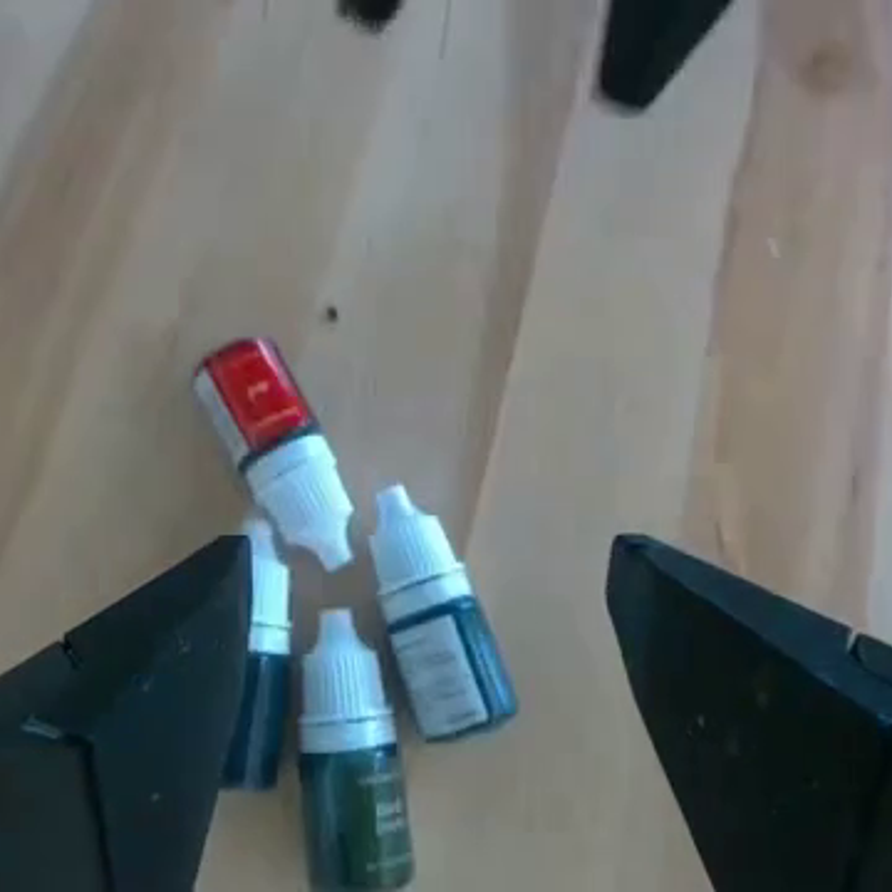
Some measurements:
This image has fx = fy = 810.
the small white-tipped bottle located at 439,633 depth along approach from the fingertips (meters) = 0.032
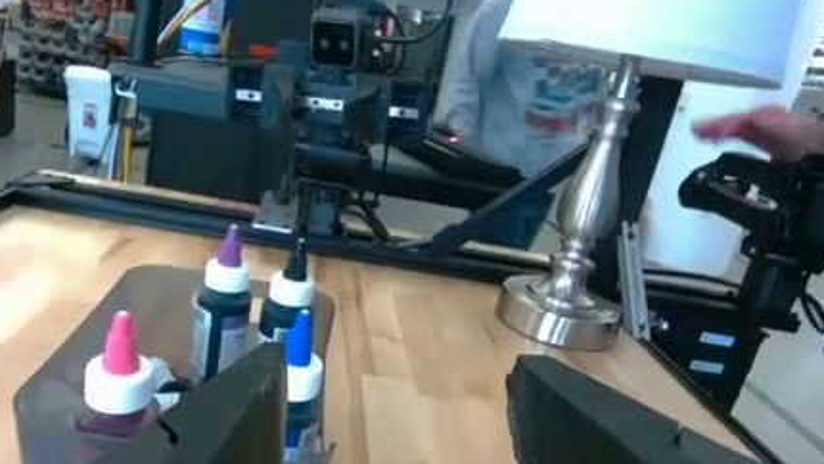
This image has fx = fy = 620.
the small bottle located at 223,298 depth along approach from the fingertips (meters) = 0.263
